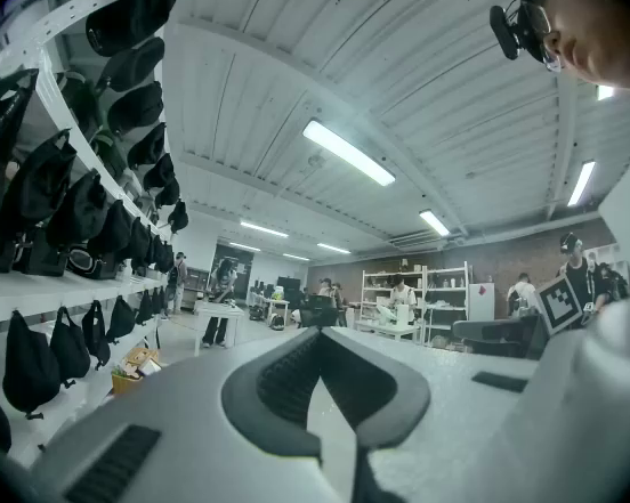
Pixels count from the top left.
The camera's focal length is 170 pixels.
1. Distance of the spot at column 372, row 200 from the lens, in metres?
2.948 metres.
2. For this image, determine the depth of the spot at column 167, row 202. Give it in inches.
37.5 inches.
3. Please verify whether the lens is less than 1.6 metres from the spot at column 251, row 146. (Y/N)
N.
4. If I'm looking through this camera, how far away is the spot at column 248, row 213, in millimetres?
4164 millimetres.
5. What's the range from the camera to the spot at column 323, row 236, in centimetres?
523.9 centimetres.
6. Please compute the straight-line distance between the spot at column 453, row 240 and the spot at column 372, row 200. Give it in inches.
92.9 inches.
